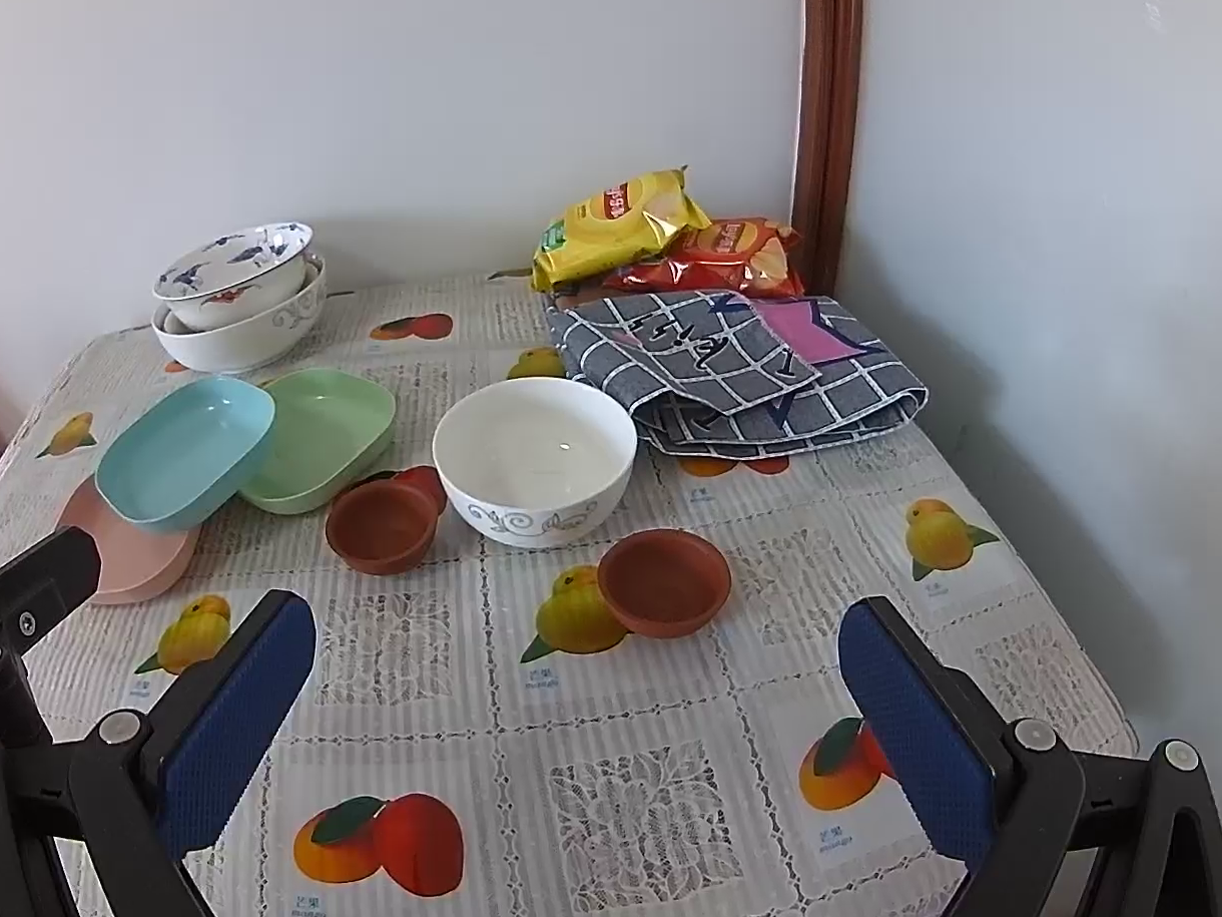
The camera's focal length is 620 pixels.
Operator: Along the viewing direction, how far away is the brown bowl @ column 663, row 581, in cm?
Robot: Looks like 33.9 centimeters.
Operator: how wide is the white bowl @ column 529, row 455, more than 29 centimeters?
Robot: no
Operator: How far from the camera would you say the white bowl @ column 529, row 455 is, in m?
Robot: It's roughly 0.424 meters from the lens.
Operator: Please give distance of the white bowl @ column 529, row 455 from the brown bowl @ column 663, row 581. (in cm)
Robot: They're about 13.6 centimeters apart.
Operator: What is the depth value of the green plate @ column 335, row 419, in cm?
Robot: I'd estimate 49.0 centimeters.
